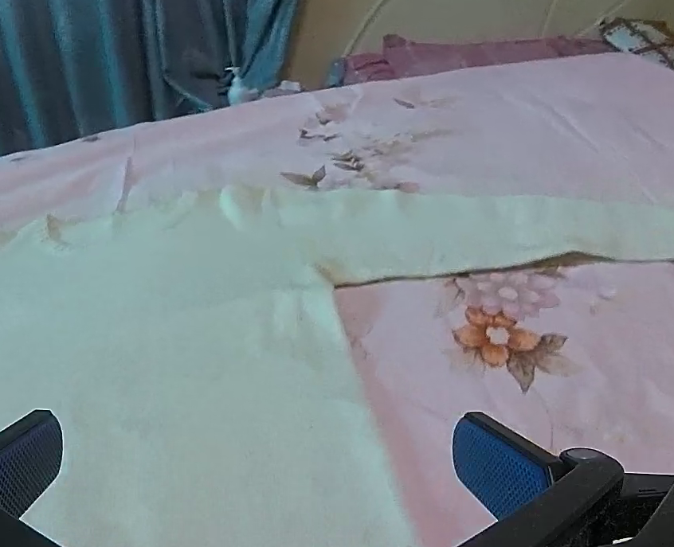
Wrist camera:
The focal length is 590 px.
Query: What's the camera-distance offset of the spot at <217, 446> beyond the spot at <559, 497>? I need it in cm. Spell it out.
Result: Twenty-five centimetres.
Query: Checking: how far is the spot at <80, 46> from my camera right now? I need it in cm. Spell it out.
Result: One hundred fifty-eight centimetres.
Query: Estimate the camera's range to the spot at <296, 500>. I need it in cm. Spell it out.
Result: Thirty centimetres.
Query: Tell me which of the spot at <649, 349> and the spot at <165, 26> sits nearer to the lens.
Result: The spot at <649, 349>.
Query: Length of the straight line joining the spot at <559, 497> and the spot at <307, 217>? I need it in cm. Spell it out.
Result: Forty-eight centimetres.
